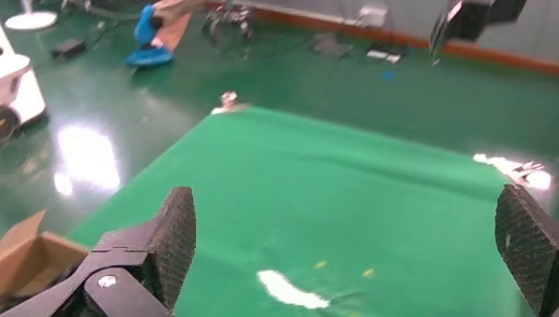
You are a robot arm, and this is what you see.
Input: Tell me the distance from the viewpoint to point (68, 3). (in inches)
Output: Estimated at 151.6 in.
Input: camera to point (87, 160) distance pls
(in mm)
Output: It's 2101 mm away.
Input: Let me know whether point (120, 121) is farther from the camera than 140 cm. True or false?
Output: true
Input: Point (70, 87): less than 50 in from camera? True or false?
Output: false
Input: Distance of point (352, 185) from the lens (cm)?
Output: Close to 74.6 cm.
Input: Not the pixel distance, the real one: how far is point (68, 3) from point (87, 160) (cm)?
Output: Straight line: 228.6 cm.
